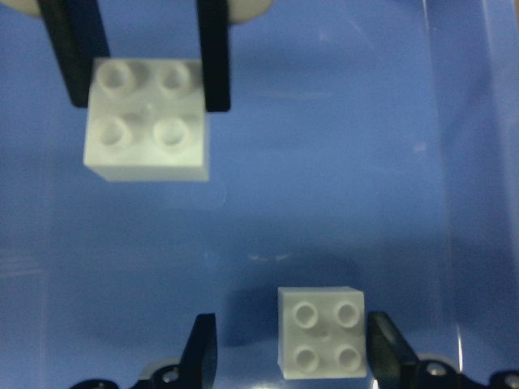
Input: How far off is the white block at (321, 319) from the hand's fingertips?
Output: ~2.4 cm
